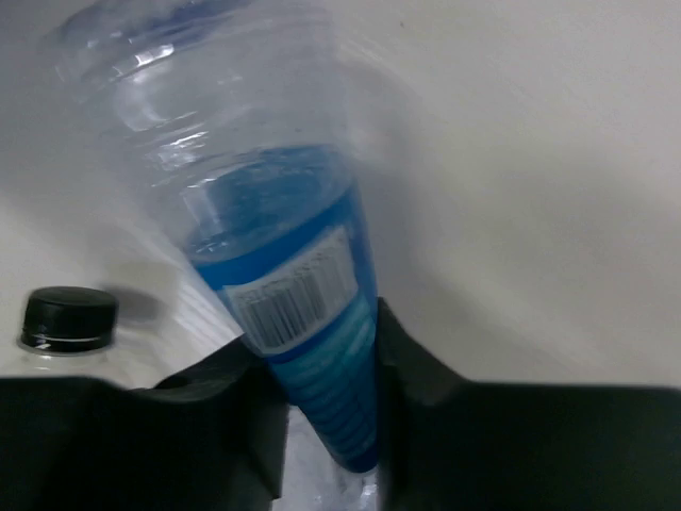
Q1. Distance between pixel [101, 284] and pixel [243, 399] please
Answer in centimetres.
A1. 13.6

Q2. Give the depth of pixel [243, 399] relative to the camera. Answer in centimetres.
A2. 7.3

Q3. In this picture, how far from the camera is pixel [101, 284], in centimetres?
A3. 17.7

